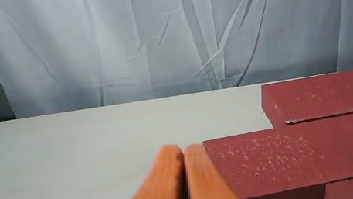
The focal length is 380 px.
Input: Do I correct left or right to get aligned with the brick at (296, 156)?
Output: For the brick at (296, 156), it's right.
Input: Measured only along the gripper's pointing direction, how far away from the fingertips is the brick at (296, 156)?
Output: 33.9 centimeters ahead.
